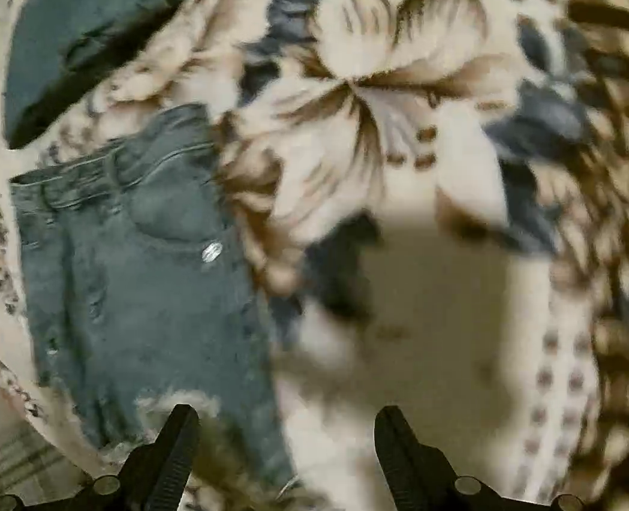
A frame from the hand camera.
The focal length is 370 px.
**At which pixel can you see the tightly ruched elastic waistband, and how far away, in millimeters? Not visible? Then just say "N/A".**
N/A

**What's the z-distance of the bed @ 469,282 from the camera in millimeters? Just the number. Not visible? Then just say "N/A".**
139

